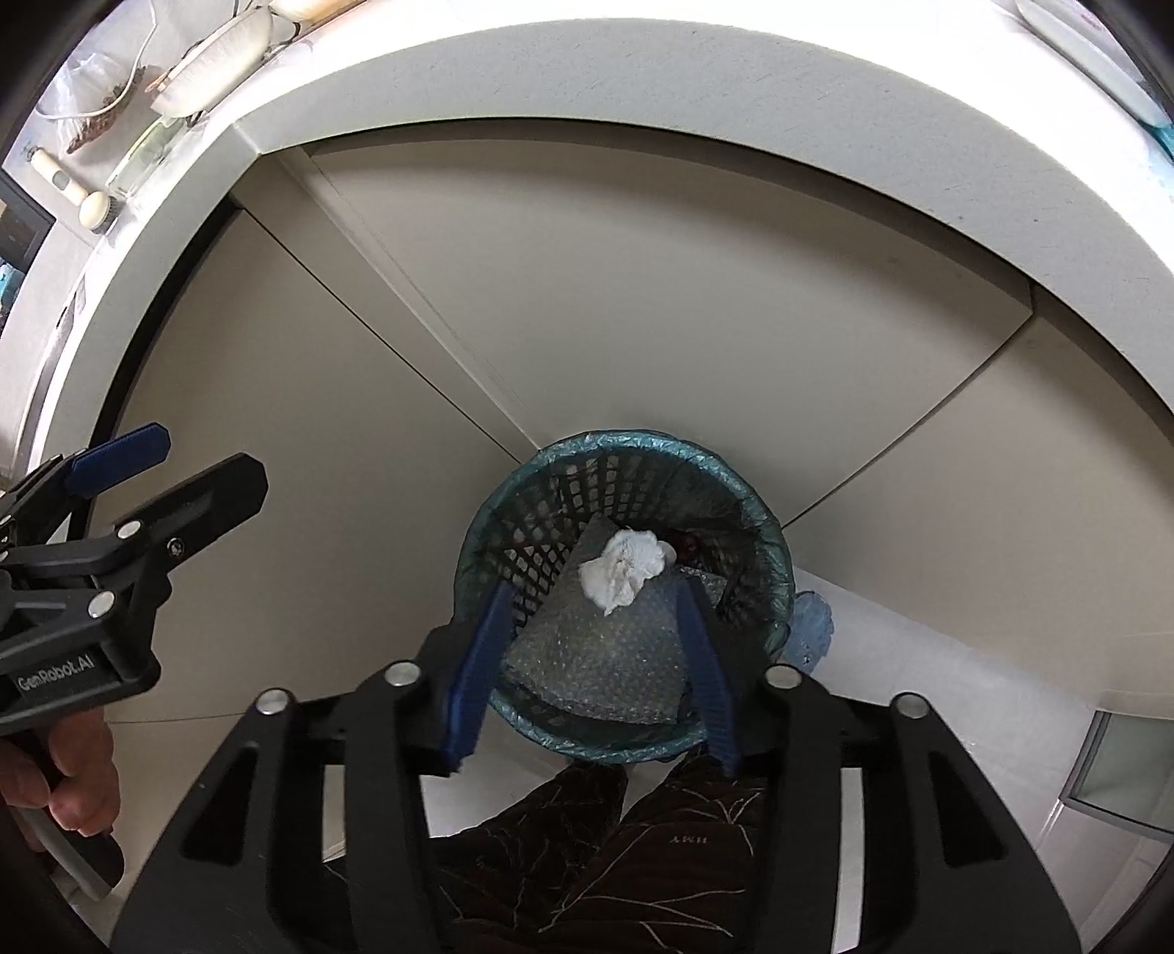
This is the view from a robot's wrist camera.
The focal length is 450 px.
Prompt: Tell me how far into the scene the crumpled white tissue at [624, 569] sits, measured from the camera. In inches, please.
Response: 17.5 in.

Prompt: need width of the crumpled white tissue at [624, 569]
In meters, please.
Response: 0.056 m.

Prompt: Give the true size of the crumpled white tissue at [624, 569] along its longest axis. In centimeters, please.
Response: 9.2 cm.

